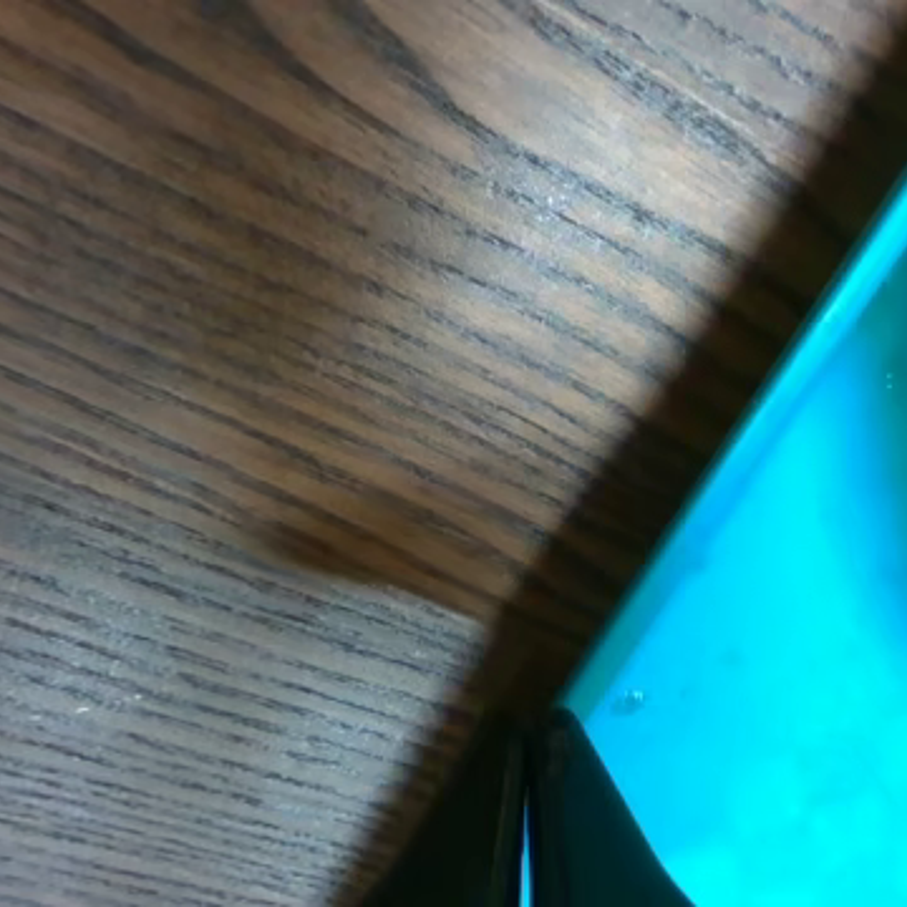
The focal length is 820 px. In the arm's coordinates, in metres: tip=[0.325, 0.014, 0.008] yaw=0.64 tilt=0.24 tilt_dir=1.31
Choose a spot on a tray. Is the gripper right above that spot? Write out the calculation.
Tray: at (825, 706)
Going straight down, the gripper lands at: (496, 662)
Error right in the picture ≈ 0.048 m
Error up in the picture ≈ -0.009 m
Picture right, in the arm's axes = (cos(yaw), sin(yaw)) = (cos(0.64), sin(0.64)) = (0.802, 0.597)
Picture up, in the arm's axes = (-sin(yaw), cos(yaw)) = (-0.597, 0.802)
Move = error right · picture right + error up · picture up = 0.048 · (0.802, 0.597) + (-0.009) · (-0.597, 0.802) = (0.044, 0.021) m
New position = tip + move = (0.325, 0.014) + (0.044, 0.021) = (0.369, 0.035) m
Distance to move = √(0.044² + 0.021²) = 0.049 m
Lined up (within 0.02 m)? 0.049 ≥ 0.02, so no
